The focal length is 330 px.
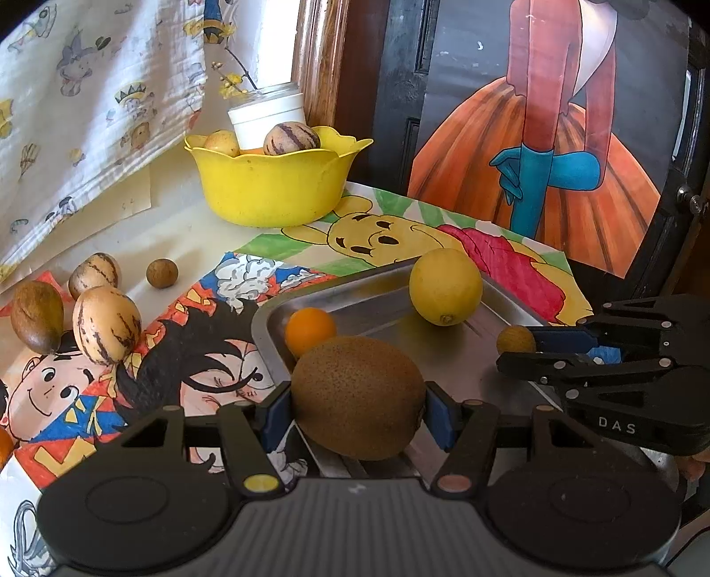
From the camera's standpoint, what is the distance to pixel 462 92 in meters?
0.532

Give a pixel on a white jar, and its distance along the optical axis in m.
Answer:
(266, 113), 0.279 m

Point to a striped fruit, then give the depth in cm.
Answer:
(291, 140), 26.5 cm

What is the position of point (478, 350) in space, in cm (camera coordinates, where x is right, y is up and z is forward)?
(8.9, -3.2, 23.1)

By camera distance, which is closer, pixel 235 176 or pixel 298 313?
pixel 298 313

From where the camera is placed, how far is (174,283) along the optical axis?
0.260m

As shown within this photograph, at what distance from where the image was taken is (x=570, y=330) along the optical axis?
184mm

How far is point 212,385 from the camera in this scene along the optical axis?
0.185 metres

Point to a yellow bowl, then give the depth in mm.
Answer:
[271, 185], 296 mm

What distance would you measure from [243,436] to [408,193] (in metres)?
0.693

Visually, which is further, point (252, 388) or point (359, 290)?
point (359, 290)

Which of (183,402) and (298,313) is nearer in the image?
(183,402)

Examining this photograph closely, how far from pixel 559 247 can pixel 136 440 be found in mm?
805

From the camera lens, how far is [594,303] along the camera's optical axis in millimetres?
697

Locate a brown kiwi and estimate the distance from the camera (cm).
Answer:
[357, 397], 12.5 cm

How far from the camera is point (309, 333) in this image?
0.652 ft

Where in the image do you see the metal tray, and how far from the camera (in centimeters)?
(266,311), 23.0 centimeters

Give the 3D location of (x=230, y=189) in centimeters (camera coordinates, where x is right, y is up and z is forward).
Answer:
(-12.9, 12.0, 30.0)

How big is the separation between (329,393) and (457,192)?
643 millimetres

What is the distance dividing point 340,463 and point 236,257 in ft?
0.723

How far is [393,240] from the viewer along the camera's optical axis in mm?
380

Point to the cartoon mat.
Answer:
(185, 355)

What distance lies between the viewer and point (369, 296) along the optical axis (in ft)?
0.882
